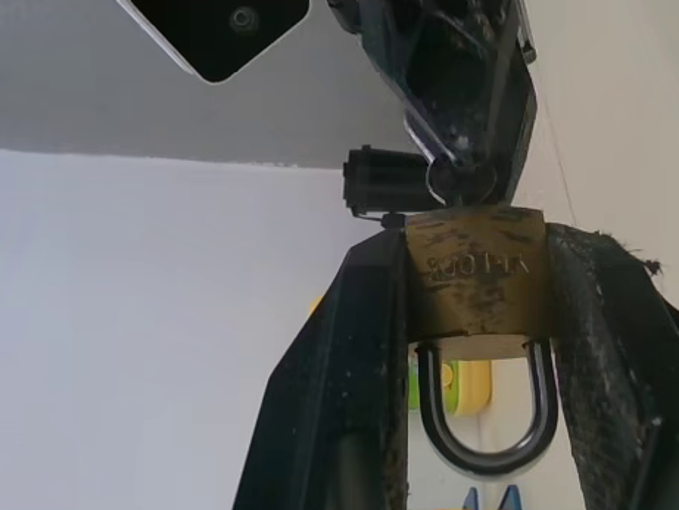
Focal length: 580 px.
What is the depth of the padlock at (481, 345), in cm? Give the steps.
Physical size ≈ 4.4 cm
Edge pixels: (477, 206), (486, 476)
Apparent size = sqrt((486 - 477)^2 + (476 - 206)^2) = 270 px
Distance = focal length * physical size / apparent size = 580 * 4.4 / 270 = 9.5 cm
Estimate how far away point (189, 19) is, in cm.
16.0
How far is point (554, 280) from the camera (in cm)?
9.1
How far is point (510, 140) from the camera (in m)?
0.099
